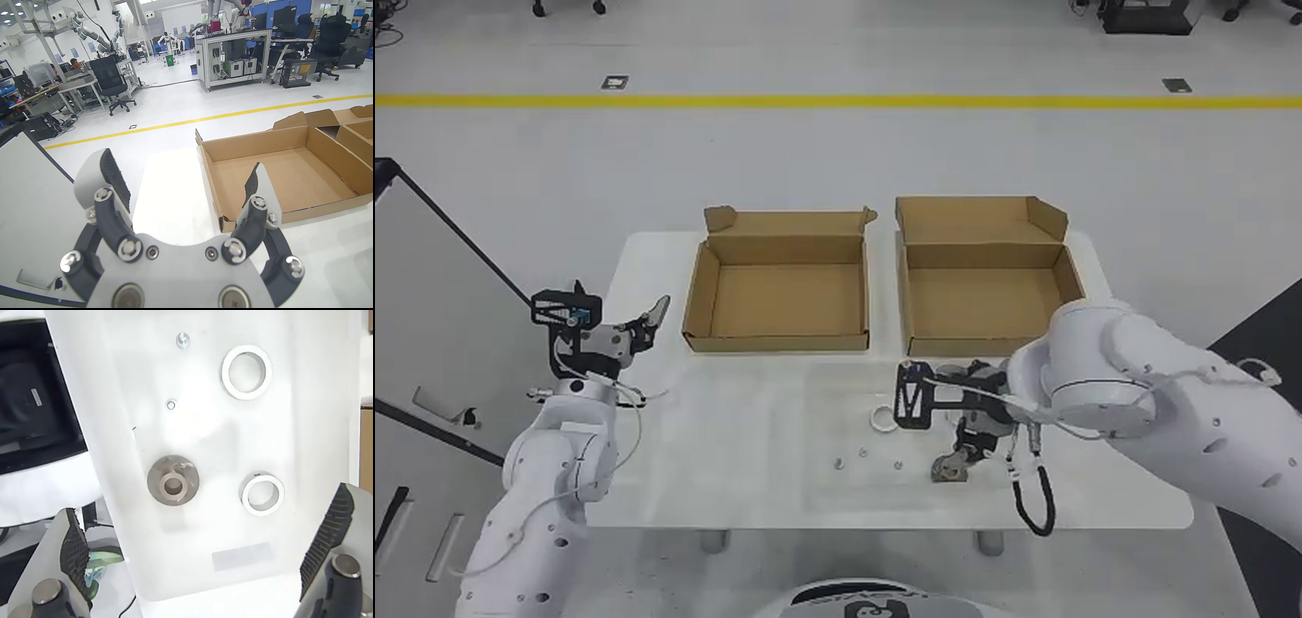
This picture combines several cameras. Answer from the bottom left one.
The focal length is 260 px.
The image puts the grey flanged hub @ (172,483) at a depth of 28.6 cm.
The distance from the nut @ (183,339) to the grey flanged hub @ (172,483) is 14.2 cm.
The nearer to the camera, of the point at (220,482) and the nut @ (183,339), is the nut @ (183,339).
The tiny washer @ (170,404) sits 27.1 cm from the camera.
